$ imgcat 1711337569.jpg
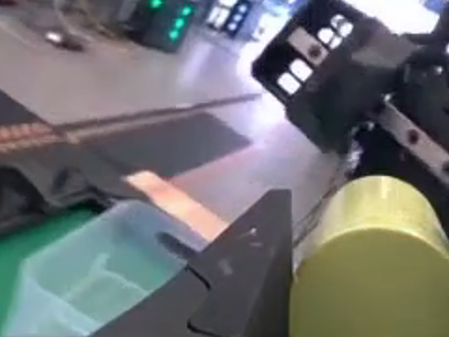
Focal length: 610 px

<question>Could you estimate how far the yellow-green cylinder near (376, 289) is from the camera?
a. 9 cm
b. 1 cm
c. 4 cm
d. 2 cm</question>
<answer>a</answer>
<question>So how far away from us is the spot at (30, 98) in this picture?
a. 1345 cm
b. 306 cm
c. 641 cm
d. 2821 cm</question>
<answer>b</answer>
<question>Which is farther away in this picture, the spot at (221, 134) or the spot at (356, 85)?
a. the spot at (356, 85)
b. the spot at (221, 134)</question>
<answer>b</answer>
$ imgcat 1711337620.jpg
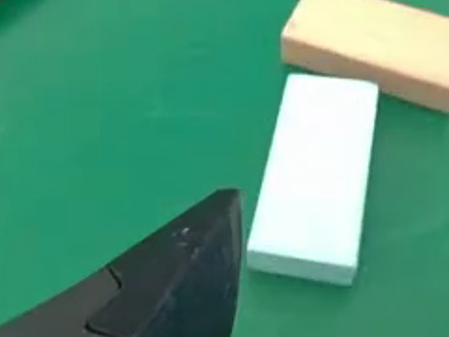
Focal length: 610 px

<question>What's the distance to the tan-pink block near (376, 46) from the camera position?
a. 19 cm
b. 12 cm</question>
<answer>a</answer>
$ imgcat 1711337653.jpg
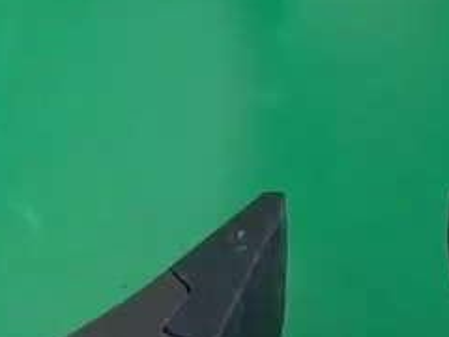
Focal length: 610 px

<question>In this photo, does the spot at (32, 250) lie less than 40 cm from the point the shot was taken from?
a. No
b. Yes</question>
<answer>b</answer>
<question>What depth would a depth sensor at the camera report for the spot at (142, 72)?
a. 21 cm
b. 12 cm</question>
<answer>a</answer>
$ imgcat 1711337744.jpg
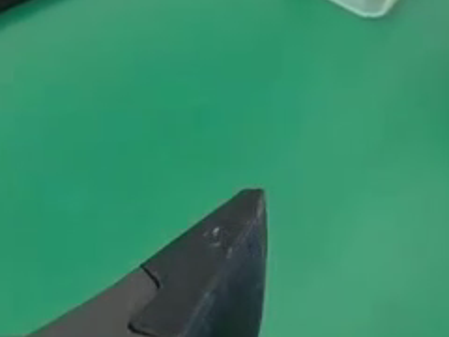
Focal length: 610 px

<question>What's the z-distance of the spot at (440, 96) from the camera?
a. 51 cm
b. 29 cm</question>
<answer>a</answer>
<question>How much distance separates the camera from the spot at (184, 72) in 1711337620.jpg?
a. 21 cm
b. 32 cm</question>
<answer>a</answer>
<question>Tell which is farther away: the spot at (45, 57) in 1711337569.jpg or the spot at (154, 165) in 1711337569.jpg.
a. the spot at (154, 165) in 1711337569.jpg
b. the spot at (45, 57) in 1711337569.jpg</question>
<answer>b</answer>
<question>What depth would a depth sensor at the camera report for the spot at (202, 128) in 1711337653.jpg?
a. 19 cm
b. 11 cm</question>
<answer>a</answer>
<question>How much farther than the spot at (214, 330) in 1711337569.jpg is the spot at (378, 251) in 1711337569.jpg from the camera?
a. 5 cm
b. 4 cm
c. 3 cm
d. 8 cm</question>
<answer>c</answer>
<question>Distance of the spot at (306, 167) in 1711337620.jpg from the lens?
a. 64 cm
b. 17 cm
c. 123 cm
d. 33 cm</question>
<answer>b</answer>
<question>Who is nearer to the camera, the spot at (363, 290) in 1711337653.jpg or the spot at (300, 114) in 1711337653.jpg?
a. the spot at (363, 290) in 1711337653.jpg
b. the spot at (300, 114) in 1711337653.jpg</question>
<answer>a</answer>
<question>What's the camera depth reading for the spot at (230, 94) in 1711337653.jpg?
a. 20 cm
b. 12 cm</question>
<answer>a</answer>
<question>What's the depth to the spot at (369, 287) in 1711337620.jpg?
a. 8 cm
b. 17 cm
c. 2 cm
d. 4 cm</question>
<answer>b</answer>
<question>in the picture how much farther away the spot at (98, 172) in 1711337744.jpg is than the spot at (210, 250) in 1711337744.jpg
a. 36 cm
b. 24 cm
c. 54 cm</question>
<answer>a</answer>
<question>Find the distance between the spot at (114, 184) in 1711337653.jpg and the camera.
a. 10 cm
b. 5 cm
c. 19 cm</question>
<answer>c</answer>
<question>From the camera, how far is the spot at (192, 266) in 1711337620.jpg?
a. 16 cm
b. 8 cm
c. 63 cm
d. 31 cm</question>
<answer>b</answer>
